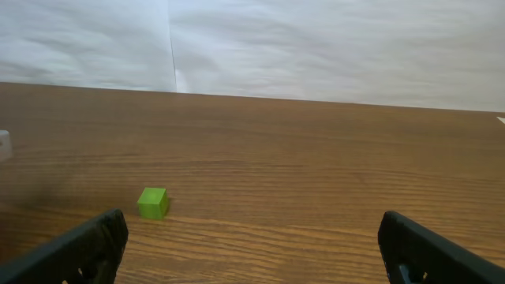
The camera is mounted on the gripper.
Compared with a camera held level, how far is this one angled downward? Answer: 32°.
